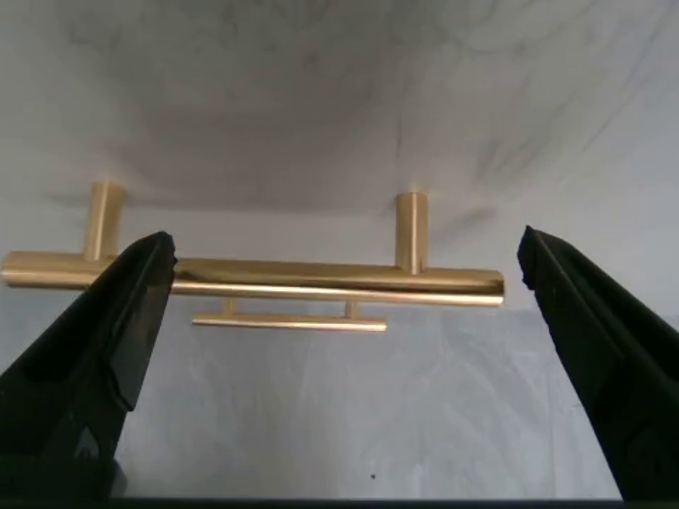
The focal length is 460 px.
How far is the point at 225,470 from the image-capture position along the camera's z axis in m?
0.513

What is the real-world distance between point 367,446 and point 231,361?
0.184 m

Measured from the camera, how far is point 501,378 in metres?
0.548

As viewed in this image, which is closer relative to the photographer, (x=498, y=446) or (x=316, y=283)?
(x=316, y=283)

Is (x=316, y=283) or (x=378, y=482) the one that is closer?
(x=316, y=283)

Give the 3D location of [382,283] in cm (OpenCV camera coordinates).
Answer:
(1.4, 0.9, 15.1)

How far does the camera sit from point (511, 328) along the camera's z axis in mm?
560

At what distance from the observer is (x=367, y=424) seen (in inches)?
20.91

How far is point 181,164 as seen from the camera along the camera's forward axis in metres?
0.142

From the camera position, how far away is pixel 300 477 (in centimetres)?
51.6

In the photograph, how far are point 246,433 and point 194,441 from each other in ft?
0.198

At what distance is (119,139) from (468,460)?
53.0 centimetres

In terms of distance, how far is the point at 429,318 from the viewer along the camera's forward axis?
556 millimetres

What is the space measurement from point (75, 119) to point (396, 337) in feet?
1.550

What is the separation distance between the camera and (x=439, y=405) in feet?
1.770

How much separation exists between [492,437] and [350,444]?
165 millimetres

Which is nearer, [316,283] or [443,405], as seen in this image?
[316,283]

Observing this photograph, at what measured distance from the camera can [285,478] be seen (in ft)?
1.695

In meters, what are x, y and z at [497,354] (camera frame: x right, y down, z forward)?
(0.185, 0.118, 0.553)

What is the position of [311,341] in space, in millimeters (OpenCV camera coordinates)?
(-33, 103, 544)

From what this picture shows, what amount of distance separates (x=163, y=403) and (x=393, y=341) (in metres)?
0.278
